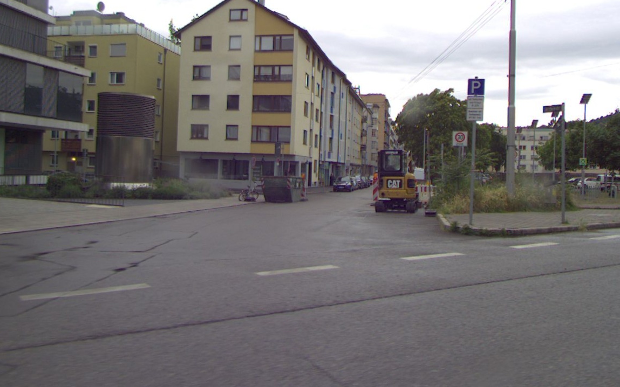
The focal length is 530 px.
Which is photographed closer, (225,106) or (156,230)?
(156,230)

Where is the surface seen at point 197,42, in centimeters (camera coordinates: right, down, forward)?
(-1182, -1519, 5429)

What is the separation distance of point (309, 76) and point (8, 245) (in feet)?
164

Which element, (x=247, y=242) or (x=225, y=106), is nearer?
(x=247, y=242)

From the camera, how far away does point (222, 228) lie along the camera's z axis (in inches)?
499

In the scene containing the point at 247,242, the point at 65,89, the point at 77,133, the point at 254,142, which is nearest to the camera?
the point at 247,242

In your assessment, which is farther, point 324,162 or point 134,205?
point 324,162

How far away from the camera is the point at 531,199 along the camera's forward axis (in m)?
21.6

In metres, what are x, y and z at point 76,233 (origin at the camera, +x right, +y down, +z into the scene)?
(-4.87, 0.81, 10.94)

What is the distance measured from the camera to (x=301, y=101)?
2066 inches

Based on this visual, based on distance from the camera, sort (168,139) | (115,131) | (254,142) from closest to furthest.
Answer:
1. (115,131)
2. (254,142)
3. (168,139)

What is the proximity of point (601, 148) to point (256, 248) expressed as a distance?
40.0 m

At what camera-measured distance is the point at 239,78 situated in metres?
49.6

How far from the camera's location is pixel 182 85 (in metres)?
50.7

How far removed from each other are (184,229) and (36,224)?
341cm

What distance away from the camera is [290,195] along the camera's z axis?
101 feet

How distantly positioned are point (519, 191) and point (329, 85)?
46077 millimetres

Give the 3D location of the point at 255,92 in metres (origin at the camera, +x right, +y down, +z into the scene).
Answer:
(-5.16, -9.14, 49.54)

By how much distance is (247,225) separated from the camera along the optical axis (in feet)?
43.3

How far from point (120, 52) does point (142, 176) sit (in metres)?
26.7

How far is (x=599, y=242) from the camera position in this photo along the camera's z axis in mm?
11042

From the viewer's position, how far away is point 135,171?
30.3 meters

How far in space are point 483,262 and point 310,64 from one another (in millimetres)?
49420
